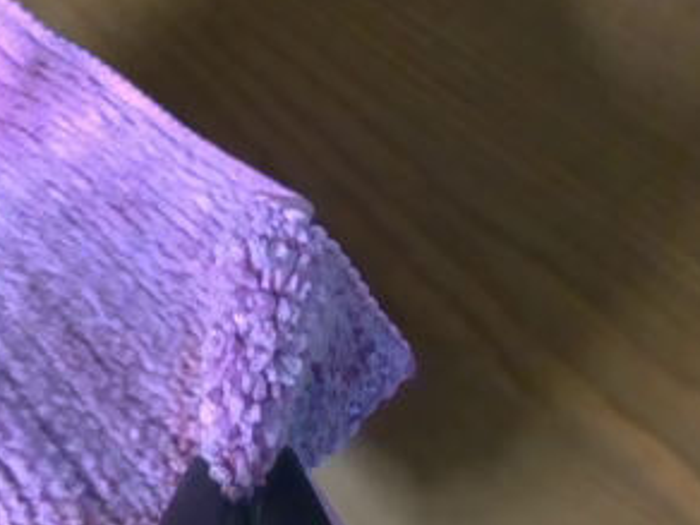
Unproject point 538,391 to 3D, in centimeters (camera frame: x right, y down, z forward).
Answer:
(7.6, 5.3, 34.2)

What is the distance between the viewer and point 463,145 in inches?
13.57

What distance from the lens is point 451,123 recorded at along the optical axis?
345 millimetres

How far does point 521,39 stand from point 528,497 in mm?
192

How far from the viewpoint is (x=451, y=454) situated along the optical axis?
1.130 feet

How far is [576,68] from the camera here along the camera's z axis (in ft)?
1.12

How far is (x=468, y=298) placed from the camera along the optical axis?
344 millimetres

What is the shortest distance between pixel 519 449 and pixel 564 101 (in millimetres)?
147

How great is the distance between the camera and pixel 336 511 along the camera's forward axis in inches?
13.72

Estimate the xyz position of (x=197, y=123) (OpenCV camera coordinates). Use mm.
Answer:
(-71, -65, 355)

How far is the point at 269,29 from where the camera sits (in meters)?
0.35

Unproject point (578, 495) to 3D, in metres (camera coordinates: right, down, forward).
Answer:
(0.091, 0.095, 0.340)

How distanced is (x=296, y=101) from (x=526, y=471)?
186 millimetres

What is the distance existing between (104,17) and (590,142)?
22.9cm

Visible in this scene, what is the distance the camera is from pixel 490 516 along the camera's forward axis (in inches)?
13.51

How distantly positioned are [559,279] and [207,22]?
19.4 cm

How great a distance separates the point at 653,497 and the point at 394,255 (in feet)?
0.46

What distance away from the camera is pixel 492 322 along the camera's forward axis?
13.51 inches
